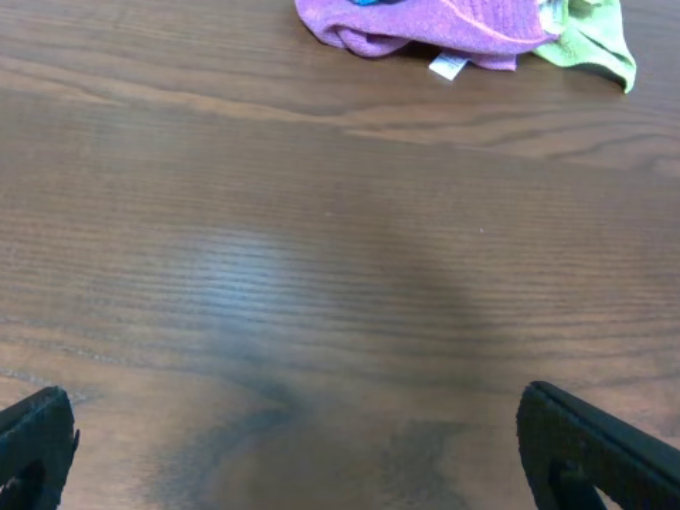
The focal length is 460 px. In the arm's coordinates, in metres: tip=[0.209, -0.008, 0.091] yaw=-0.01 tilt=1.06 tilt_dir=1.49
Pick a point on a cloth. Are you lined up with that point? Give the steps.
Cloth: pixel (490, 29)
Going straight down, the gripper lands at: (254, 495)
Offset right in the image ~ 0.152 m
Offset up in the image ~ 0.296 m
Image right, in the arm's axes = (cos(yaw), sin(yaw)) = (cos(-0.01), sin(-0.01)) = (1.000, -0.010)
Image up, in the arm's axes = (-sin(yaw), cos(yaw)) = (0.010, 1.000)
Move = offset right * image right + offset up * image up = 0.152 * (1.000, -0.010) + 0.296 * (0.010, 1.000) = (0.155, 0.294) m
Target = tip + move = (0.209, -0.008) + (0.155, 0.294) = (0.364, 0.286) m
Length of the move = sqrt(0.155**2 + 0.294**2) = 0.332 m
Lined up (within 0.02 m)? 0.332 >= 0.02, so no
